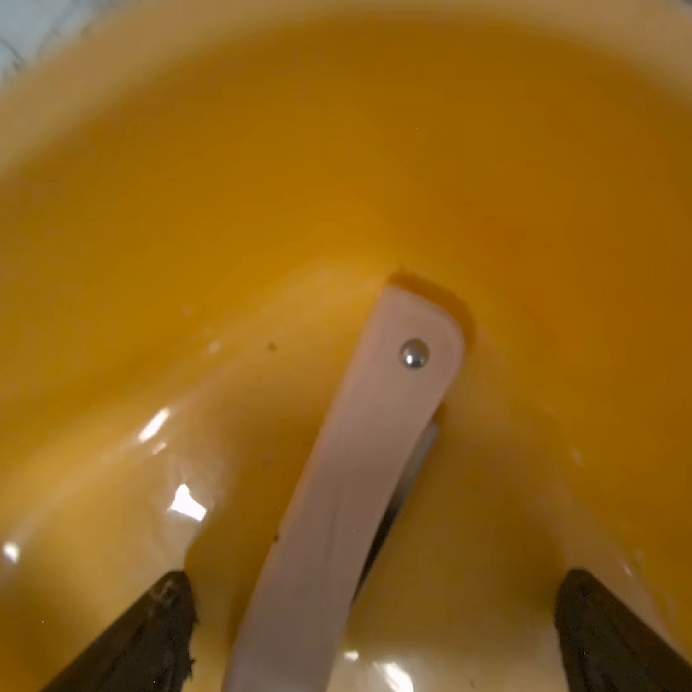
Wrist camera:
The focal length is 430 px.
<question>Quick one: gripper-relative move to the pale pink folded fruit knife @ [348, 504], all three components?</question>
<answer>left: 4 millimetres, up: 19 millimetres, forward: 7 millimetres</answer>
